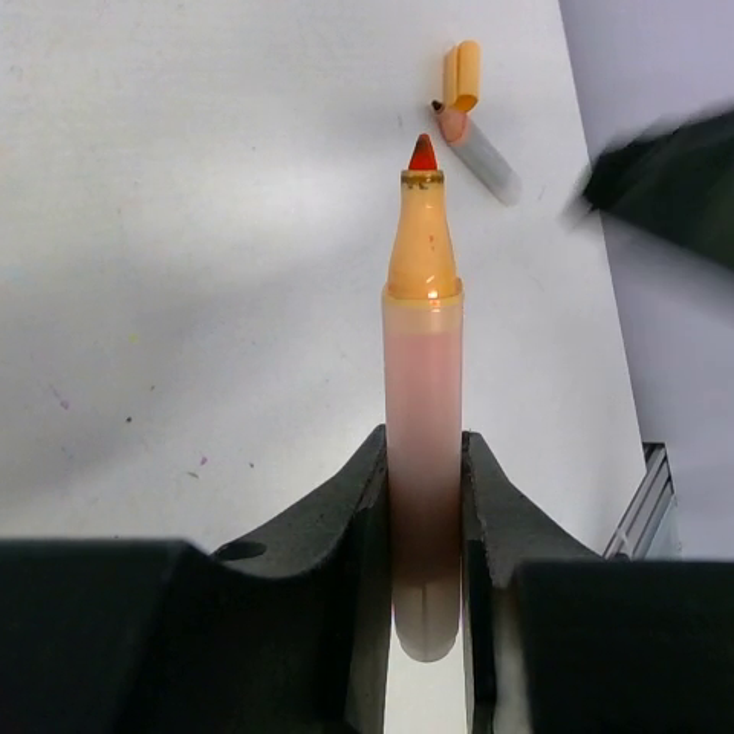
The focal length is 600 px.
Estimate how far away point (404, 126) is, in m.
0.35
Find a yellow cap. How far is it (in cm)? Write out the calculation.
Position in the image: (461, 95)
Edge pixels: (461, 43), (461, 110)
Size in the image = 110 - 43 = 67 px
Physical size ≈ 4.3 cm
Depth = focal length · physical size / size in the image = 600 · 4.3 / 67 = 38.5 cm
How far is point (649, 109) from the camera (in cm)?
59.2
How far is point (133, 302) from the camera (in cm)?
21.3
